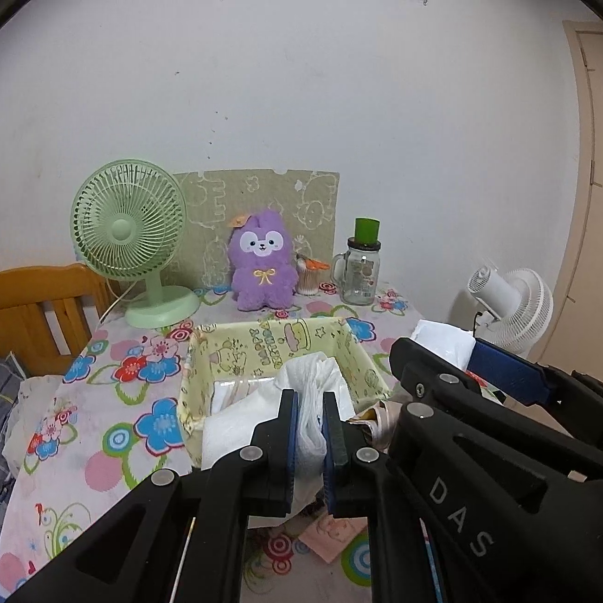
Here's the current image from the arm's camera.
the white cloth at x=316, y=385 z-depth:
11.3 cm
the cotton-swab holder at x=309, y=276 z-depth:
63.3 cm
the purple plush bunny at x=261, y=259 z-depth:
55.9 cm
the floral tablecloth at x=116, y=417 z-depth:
31.0 cm
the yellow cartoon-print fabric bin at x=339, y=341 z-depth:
37.0 cm
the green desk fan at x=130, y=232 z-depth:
36.9 cm
